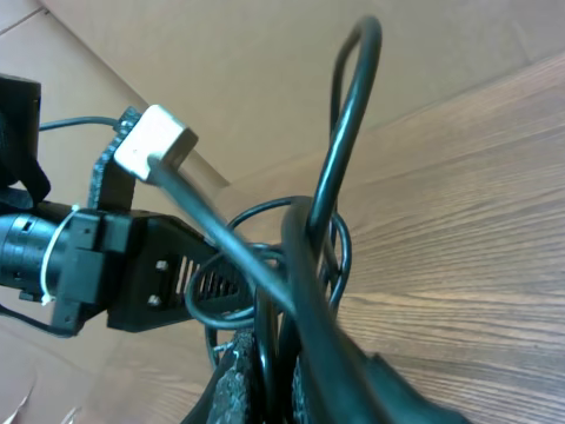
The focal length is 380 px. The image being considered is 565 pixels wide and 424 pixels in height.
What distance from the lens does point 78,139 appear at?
96.2 cm

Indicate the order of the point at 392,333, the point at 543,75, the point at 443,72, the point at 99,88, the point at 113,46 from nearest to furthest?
the point at 392,333 < the point at 543,75 < the point at 443,72 < the point at 113,46 < the point at 99,88

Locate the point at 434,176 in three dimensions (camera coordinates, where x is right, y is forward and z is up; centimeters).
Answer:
(21.3, 53.0, 5.0)

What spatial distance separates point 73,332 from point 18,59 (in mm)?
977

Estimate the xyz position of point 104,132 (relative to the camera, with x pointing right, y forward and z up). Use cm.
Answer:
(-46.7, 100.4, 20.9)

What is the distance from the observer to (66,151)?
94.1 cm

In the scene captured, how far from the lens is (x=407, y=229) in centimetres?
49.9

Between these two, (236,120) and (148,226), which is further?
(236,120)

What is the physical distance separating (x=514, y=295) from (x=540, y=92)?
30.1cm

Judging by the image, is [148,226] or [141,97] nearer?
[148,226]

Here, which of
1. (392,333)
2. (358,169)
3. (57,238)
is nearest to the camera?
(57,238)

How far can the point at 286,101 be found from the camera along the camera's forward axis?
2.627 ft

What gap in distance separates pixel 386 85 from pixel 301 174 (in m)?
0.261

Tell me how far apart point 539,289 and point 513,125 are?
0.809 feet

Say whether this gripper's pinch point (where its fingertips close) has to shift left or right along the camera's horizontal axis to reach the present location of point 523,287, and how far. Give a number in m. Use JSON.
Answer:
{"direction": "right", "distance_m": 0.219}

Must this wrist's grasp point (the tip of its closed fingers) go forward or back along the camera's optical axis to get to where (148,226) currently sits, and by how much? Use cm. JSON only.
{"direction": "forward", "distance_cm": 12.6}

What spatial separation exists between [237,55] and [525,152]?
55.2 cm

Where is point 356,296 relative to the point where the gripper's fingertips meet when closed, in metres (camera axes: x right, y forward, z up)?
(0.093, 0.390, -0.072)

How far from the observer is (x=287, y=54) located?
0.710 meters

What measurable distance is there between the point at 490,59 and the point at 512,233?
31.3 centimetres

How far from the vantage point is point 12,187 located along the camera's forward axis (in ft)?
0.754

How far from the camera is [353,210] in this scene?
61.3 centimetres

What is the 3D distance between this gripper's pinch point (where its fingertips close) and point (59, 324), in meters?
0.153

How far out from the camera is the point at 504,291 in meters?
0.354

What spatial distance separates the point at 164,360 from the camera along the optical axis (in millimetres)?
730

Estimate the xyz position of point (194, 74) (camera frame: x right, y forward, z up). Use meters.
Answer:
(-0.196, 0.857, 0.308)
